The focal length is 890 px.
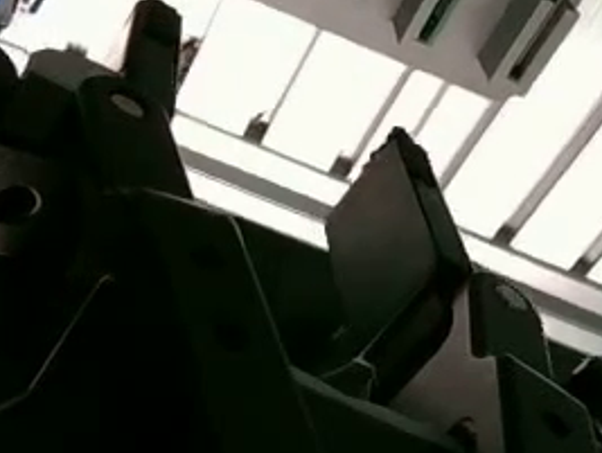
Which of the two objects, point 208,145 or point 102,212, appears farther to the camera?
point 208,145

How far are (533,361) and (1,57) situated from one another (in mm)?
78

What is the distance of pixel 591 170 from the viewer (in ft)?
1.259

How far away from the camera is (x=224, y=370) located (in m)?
0.077

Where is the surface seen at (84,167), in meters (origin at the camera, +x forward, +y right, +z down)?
(0.106, -0.026, -0.007)

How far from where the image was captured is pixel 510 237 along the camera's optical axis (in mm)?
404

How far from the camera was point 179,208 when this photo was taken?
0.096 metres

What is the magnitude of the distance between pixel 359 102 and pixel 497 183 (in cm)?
7.1

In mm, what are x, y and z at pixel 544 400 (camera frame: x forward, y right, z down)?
(102, 26, 19)

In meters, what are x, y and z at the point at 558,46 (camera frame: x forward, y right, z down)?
(0.317, 0.089, -0.063)

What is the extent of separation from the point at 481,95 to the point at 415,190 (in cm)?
22.2

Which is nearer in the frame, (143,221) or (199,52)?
(143,221)

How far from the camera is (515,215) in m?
0.397

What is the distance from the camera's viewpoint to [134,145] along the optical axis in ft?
0.359

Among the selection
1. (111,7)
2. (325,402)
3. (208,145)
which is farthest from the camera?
(208,145)

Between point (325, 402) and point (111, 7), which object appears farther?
point (111, 7)

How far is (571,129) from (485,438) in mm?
297

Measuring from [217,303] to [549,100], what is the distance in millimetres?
305

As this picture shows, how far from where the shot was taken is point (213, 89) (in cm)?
35.8

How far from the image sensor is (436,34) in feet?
1.020

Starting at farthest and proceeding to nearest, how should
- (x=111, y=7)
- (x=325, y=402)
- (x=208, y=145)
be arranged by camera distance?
(x=208, y=145) > (x=111, y=7) > (x=325, y=402)

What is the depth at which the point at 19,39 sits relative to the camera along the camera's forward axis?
1.120 ft
